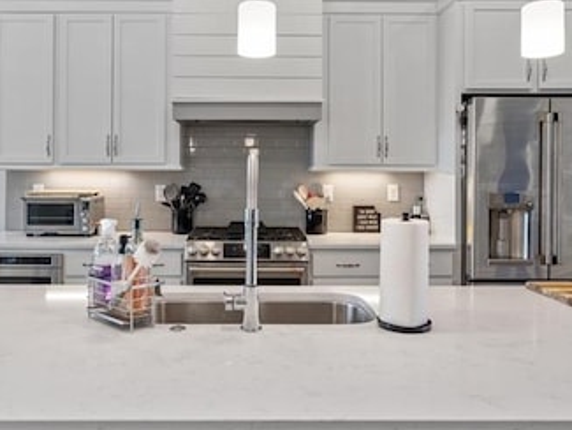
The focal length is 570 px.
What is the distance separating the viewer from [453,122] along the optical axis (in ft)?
10.8

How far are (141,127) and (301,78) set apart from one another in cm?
105

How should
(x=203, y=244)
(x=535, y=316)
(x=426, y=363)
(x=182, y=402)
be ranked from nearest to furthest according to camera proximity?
1. (x=182, y=402)
2. (x=426, y=363)
3. (x=535, y=316)
4. (x=203, y=244)

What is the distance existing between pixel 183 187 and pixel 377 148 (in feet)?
4.26

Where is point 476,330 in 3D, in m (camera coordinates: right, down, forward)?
(0.51, 0.31, 1.60)

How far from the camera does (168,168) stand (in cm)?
354

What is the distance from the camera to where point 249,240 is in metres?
1.62

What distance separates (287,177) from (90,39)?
157 cm

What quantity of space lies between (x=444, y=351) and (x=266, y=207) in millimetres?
2582

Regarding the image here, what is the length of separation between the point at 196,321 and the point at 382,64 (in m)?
2.25

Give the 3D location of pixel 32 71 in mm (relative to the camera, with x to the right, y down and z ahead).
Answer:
(-1591, -901, 3397)

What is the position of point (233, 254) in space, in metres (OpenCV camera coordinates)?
(-0.31, 0.22, 3.22)

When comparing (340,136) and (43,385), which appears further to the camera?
(340,136)

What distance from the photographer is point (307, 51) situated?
3402 millimetres

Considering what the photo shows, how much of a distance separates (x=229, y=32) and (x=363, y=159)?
1.14 m

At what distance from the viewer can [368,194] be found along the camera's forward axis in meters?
3.94

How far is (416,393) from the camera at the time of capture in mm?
1122

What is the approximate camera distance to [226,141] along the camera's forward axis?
387 cm

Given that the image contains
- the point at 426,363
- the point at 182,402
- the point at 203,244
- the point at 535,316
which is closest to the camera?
the point at 182,402

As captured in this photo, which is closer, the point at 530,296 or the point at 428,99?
the point at 530,296

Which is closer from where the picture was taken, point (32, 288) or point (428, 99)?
point (32, 288)

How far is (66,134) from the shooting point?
345cm

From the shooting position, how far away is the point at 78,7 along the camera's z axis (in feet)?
11.1
